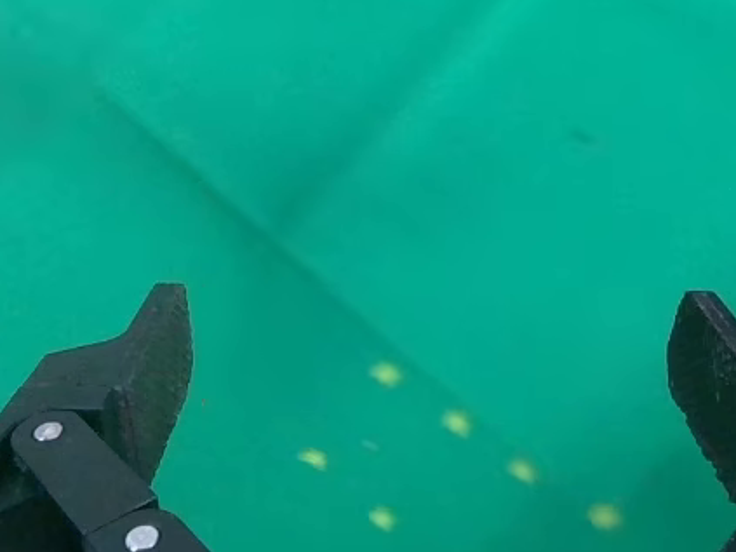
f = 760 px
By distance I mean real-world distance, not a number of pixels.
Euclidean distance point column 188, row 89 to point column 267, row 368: 242 millimetres
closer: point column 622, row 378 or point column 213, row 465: Point column 622, row 378
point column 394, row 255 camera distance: 517 millimetres
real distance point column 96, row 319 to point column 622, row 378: 390 millimetres
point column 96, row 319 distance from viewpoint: 593 millimetres
